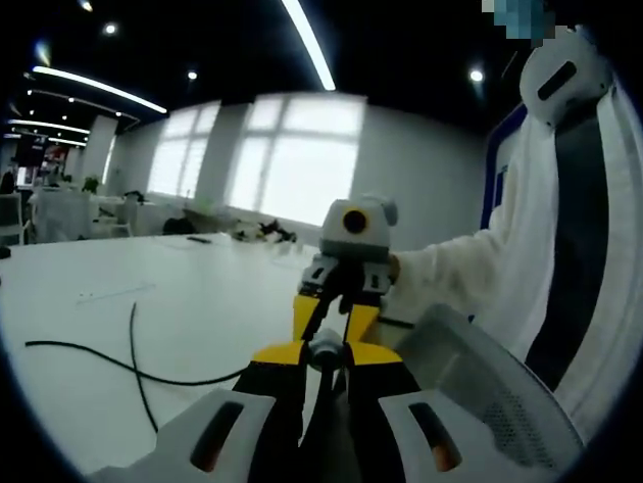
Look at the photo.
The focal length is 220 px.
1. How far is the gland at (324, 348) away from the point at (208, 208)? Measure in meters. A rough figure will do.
about 3.0m
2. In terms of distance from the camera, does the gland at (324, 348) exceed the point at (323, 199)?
no
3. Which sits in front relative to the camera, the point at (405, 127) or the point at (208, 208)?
the point at (405, 127)
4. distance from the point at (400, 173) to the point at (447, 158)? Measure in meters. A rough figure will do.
about 0.6m
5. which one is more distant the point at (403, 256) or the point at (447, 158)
the point at (447, 158)
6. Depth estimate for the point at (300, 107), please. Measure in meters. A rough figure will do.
about 2.4m
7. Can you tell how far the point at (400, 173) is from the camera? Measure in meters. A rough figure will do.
about 2.2m
